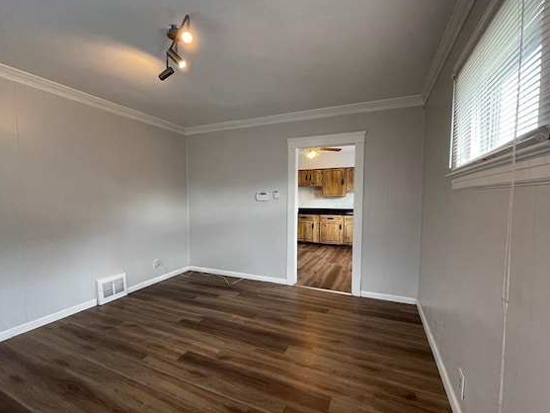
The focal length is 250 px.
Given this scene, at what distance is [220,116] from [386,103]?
226 cm

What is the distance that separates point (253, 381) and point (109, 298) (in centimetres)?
239

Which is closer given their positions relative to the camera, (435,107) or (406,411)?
(406,411)

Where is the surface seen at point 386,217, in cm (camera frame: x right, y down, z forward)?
(143, 15, 330)

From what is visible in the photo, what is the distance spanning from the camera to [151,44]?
1.96 metres

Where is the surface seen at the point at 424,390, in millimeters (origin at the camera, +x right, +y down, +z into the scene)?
(1038, 1290, 1786)

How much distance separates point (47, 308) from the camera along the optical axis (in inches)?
102

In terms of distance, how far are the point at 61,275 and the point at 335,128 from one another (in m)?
3.81

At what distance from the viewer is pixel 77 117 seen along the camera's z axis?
9.27 ft

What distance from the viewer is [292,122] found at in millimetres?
3722

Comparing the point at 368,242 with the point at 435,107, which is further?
the point at 368,242

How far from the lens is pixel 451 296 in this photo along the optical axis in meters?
1.76

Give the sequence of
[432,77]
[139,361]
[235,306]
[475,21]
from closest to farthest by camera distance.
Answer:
1. [475,21]
2. [139,361]
3. [432,77]
4. [235,306]

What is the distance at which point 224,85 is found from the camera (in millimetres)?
2701

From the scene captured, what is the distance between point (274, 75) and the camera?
250 cm

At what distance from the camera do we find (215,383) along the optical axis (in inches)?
70.8

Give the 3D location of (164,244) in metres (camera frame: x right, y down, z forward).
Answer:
(-1.83, 0.63, 4.03)

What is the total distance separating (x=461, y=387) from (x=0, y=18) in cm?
374

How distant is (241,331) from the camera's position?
252 cm

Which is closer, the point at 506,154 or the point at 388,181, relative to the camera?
the point at 506,154

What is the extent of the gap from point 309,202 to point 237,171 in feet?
12.8

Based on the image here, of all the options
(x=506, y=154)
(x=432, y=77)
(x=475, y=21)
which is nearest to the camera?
(x=506, y=154)

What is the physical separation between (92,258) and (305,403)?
2903 millimetres
